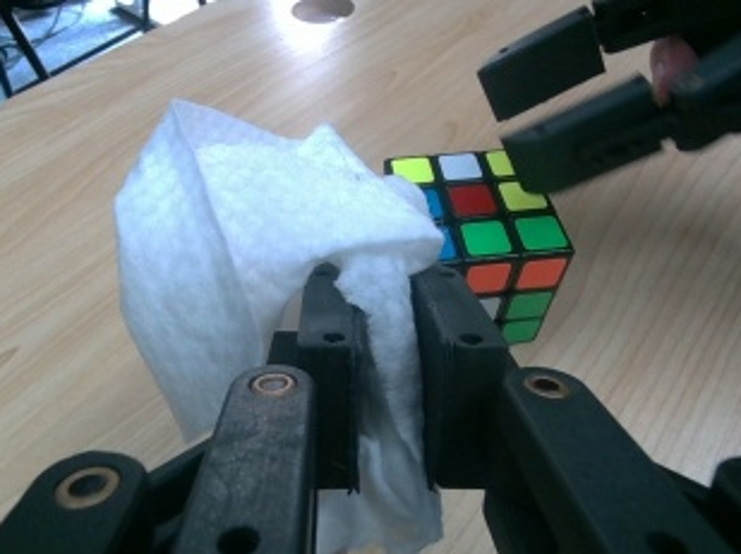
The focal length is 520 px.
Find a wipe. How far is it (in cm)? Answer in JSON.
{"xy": [248, 205], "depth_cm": 9.4}
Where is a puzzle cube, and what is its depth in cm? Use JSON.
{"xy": [509, 250], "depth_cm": 16.8}
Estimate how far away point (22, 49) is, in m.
0.962
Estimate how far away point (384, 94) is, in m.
0.328
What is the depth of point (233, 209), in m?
0.093
